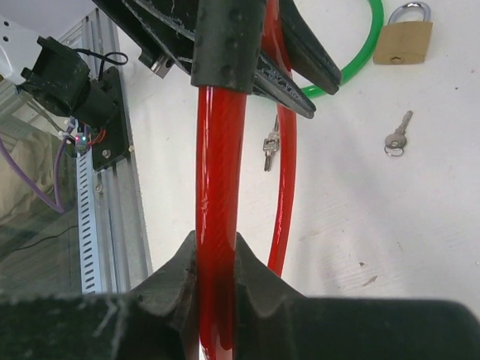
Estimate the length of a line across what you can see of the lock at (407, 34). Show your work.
Actual size ≈ 4.7 cm
Edges: (382, 28), (429, 40)
Size in the image = √((429 − 382)² + (40 − 28)²) = 49 px
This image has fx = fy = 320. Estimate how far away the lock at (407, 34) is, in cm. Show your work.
Distance = focal length × actual size / size in the image = 320 × 4.7 / 49 = 30.7 cm
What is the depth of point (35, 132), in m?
0.91
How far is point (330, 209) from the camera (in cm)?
32.5
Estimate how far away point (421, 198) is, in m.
0.29
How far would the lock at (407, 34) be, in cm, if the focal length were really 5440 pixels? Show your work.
Distance = focal length × actual size / size in the image = 5440 × 4.7 / 49 = 521.8 cm
